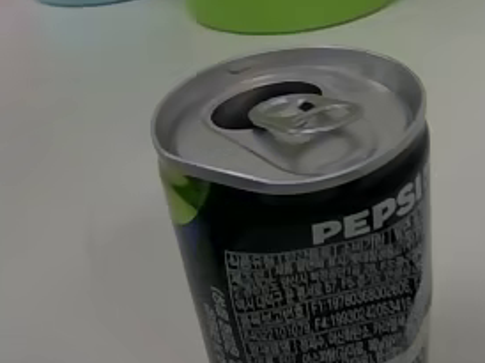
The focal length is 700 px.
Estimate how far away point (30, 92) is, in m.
0.403
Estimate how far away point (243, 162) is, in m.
0.121
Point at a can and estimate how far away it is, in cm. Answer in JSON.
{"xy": [301, 275], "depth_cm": 12.5}
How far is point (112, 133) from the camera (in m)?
0.350
